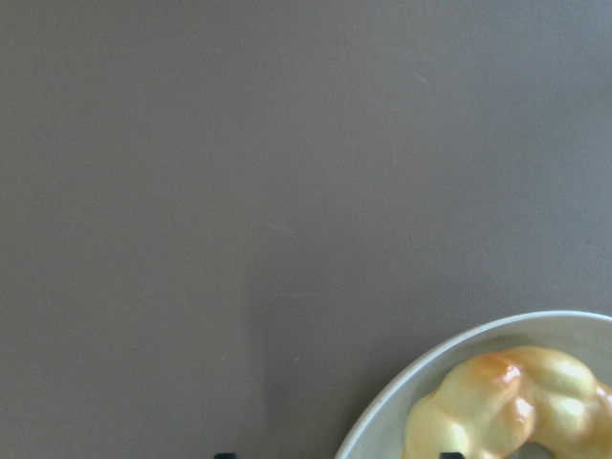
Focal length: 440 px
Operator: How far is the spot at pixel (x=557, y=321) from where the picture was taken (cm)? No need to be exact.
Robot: 18 cm
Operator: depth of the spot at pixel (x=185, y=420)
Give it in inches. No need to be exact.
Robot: 7 in
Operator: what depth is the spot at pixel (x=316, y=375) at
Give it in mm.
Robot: 181 mm
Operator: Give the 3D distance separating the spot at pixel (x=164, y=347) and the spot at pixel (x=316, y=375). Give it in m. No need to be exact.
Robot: 0.06 m
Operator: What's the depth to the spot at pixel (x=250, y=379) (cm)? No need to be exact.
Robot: 18 cm
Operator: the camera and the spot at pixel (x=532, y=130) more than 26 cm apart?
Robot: nope
